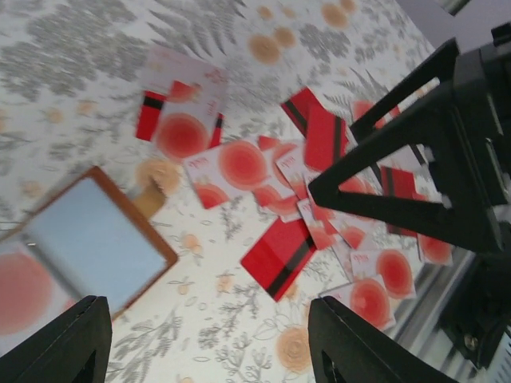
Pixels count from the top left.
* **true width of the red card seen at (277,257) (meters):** 0.052
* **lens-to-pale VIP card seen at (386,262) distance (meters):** 0.381
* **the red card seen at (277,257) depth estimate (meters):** 0.338
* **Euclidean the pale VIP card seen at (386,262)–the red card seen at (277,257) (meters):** 0.138
